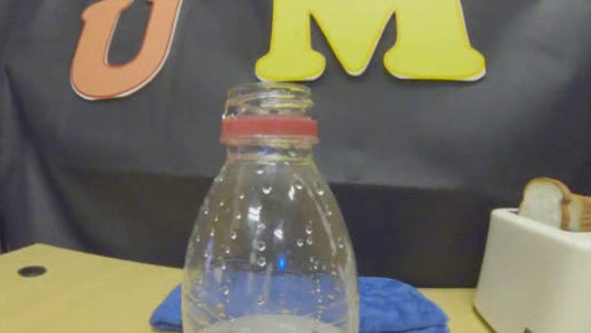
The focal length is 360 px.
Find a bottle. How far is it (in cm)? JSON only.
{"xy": [267, 286], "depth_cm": 9.5}
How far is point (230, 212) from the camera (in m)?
0.10
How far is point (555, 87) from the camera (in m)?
0.38
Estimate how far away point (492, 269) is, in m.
0.40
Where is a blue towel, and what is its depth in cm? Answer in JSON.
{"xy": [402, 320], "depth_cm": 38.0}
